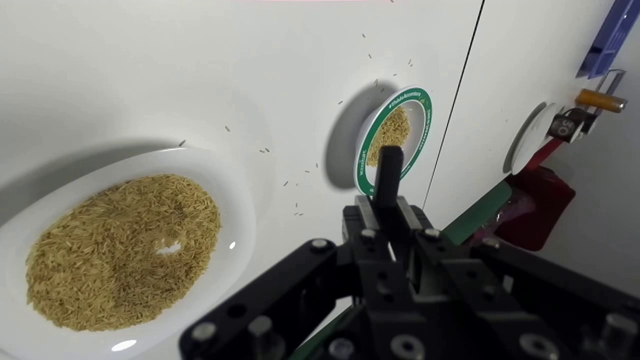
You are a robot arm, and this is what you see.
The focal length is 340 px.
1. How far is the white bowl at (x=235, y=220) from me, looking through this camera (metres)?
roughly 0.361 m
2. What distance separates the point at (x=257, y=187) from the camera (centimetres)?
roughly 39.8 cm
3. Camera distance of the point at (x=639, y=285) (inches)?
roughly 69.7 in
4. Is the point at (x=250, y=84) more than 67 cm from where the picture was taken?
nope
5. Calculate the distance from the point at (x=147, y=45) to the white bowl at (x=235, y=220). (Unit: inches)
roughly 7.2 in
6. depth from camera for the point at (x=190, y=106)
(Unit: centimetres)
roughly 29.6 cm
